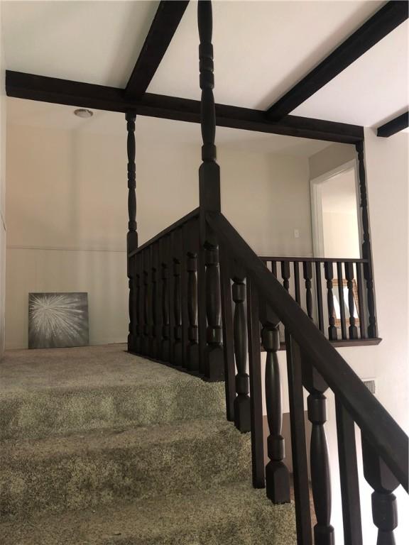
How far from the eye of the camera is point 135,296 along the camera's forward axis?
3.41 meters

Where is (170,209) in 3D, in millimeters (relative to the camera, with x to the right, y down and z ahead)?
(-417, -761, 5293)

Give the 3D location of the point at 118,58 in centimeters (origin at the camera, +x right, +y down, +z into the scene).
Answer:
(-66, -165, 337)

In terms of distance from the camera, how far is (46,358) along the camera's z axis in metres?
3.11

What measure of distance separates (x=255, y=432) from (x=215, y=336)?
51 cm

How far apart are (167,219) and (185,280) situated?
3075 millimetres

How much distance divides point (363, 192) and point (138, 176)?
2.62 metres

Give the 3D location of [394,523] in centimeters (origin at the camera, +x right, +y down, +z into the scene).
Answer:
(45, 59, 104)

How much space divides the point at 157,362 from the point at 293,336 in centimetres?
154

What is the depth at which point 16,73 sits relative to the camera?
352cm

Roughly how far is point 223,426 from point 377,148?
14.3 ft

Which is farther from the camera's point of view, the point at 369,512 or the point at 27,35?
the point at 369,512

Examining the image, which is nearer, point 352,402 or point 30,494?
point 352,402

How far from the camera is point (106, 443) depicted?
1621 mm

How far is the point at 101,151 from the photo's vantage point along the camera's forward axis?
5043mm

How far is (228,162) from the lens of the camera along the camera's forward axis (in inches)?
223

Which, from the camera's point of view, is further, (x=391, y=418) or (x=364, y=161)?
(x=364, y=161)

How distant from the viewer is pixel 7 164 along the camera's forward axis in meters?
4.65

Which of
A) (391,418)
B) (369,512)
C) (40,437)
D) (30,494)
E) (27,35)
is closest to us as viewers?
(391,418)

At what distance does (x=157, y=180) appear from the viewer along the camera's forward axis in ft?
17.3

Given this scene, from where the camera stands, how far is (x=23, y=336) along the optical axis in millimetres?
4527

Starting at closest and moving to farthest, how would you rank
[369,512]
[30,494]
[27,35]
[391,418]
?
[391,418], [30,494], [27,35], [369,512]

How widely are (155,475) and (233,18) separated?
2829 mm
